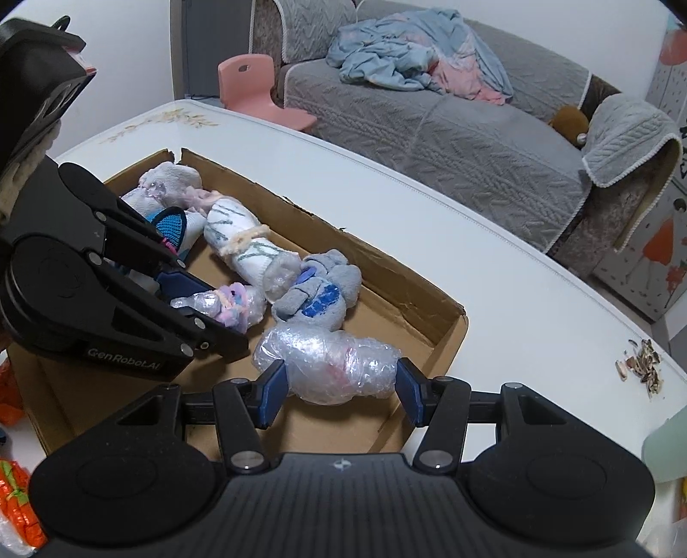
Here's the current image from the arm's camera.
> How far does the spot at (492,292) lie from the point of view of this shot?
25.7 cm.
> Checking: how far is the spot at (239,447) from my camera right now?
6.1 cm.
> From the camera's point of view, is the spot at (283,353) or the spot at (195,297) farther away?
The spot at (195,297).
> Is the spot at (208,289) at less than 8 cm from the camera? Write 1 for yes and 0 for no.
0
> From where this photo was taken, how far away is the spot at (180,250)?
21.1 cm.
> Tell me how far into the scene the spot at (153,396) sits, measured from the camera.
7.7 cm.
